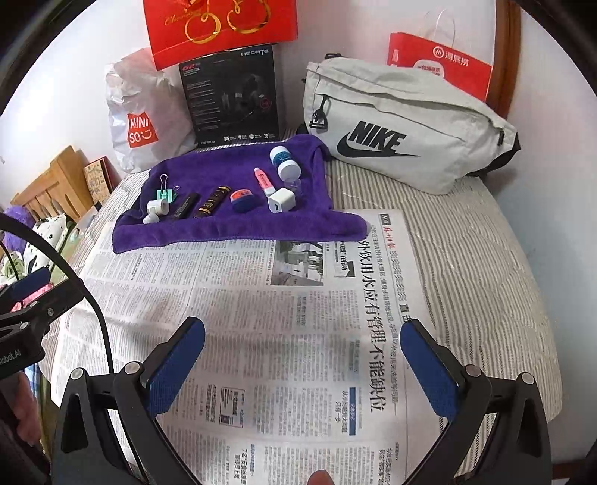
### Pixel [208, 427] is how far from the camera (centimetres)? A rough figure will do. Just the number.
16

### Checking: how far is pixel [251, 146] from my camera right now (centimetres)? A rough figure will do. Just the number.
40

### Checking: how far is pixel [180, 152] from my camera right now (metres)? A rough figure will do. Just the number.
0.47

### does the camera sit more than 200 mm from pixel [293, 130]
Yes.

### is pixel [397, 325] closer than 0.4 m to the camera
Yes.

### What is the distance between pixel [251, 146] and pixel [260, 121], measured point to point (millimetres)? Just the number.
96

